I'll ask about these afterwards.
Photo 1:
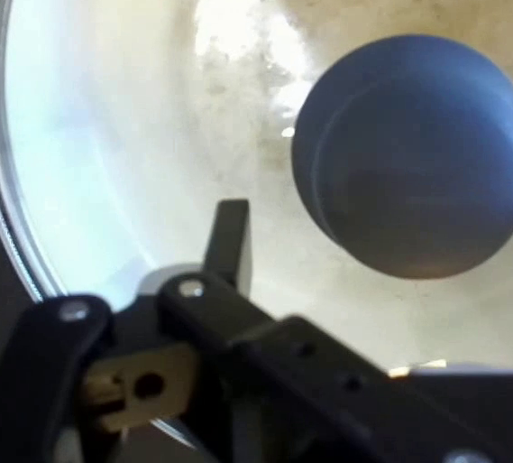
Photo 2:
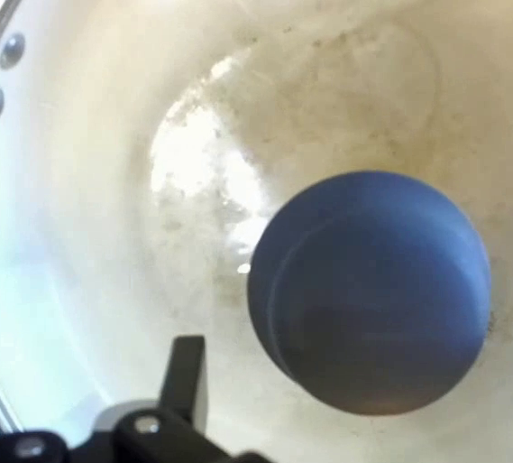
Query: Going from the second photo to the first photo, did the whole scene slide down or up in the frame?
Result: Up
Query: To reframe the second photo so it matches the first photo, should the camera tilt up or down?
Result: Down
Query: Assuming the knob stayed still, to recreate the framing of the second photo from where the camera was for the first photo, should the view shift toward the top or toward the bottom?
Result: Toward the top
